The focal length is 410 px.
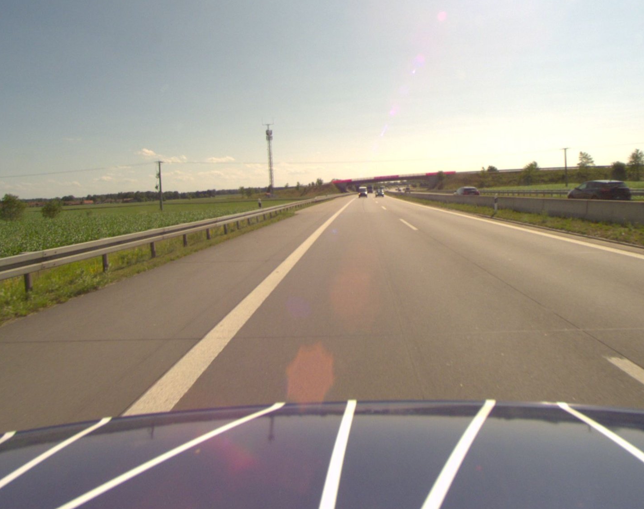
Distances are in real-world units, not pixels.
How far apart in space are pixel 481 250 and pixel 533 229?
6.06m

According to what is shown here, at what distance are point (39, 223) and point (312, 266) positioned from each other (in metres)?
59.4

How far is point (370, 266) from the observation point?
29.5 feet

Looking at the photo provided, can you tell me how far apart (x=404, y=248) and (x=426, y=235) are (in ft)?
9.87

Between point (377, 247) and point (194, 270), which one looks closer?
point (194, 270)

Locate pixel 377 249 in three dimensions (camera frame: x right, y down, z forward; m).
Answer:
(1.59, -0.14, 11.22)

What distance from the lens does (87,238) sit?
31.8m

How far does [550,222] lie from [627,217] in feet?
12.0

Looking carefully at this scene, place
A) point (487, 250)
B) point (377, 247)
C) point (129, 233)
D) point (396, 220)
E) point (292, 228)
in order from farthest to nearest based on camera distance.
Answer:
point (129, 233) > point (396, 220) > point (292, 228) > point (377, 247) > point (487, 250)

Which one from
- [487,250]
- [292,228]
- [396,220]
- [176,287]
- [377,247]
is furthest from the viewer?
[396,220]

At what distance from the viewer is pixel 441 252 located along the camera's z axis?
34.0ft

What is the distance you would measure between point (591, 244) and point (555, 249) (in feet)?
4.95

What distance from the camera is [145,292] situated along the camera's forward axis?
7603 millimetres

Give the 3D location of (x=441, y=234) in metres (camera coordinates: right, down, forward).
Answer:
(4.23, -0.70, 14.10)

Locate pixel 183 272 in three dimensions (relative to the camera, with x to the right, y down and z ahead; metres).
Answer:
(-2.92, 0.34, 9.20)

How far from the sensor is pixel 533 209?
60.5 ft

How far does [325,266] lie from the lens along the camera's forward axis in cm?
924

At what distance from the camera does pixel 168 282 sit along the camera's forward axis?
8.40 m

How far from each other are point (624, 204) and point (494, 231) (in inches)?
163

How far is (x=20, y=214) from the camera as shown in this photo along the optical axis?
80.8 metres

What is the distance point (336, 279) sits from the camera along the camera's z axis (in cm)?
790

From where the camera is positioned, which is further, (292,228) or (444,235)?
(292,228)

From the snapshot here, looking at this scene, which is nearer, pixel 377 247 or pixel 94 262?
pixel 94 262
